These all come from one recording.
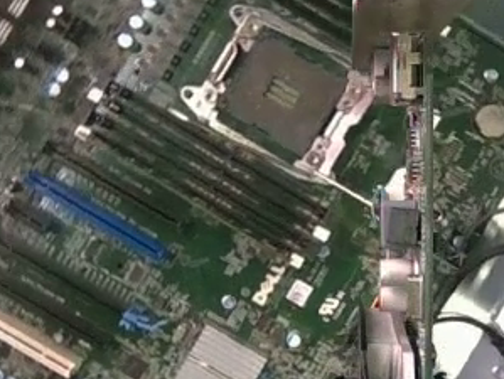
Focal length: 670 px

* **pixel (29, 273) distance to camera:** 412 mm
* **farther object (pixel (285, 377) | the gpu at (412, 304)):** pixel (285, 377)
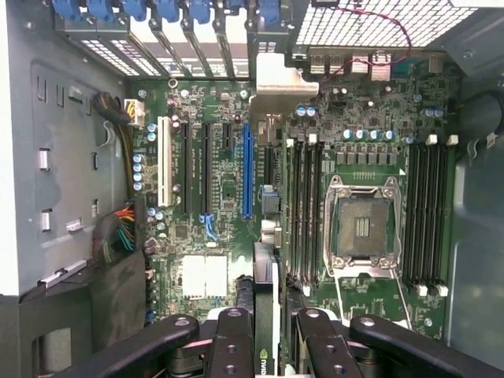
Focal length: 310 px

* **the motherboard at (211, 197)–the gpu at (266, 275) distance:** 183 mm
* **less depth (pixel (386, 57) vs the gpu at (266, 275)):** the gpu at (266, 275)
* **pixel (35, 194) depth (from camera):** 185 mm
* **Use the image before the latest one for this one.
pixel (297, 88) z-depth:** 390 mm
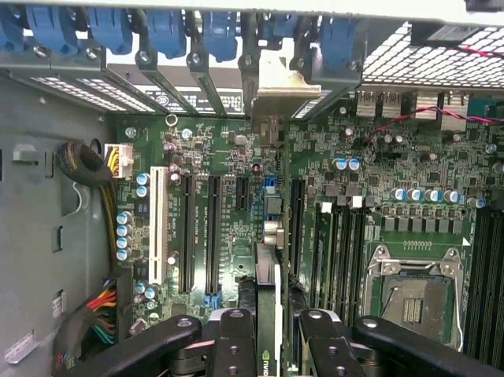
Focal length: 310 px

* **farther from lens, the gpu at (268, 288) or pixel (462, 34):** the gpu at (268, 288)
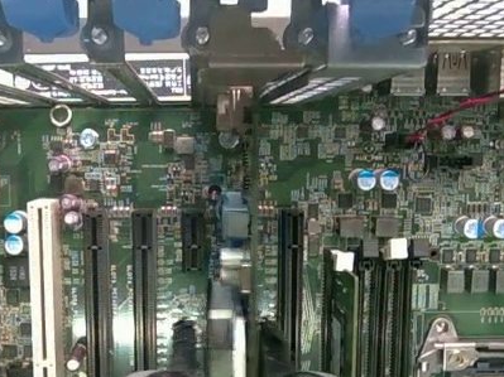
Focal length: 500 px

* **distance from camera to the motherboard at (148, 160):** 205 mm
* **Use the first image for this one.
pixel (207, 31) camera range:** 399 mm
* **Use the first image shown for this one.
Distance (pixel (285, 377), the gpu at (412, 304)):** 259 mm
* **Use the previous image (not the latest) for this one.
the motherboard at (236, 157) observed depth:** 231 mm
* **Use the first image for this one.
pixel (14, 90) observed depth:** 414 mm
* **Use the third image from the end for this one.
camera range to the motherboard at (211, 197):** 311 mm
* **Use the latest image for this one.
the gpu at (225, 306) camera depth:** 153 mm
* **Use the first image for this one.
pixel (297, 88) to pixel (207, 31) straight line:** 62 mm
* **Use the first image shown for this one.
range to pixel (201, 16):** 399 mm
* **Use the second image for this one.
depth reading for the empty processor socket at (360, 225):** 311 mm
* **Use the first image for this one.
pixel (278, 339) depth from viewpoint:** 391 mm
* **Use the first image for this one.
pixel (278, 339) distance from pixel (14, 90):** 212 mm
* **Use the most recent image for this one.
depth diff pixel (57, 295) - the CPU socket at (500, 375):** -30 mm
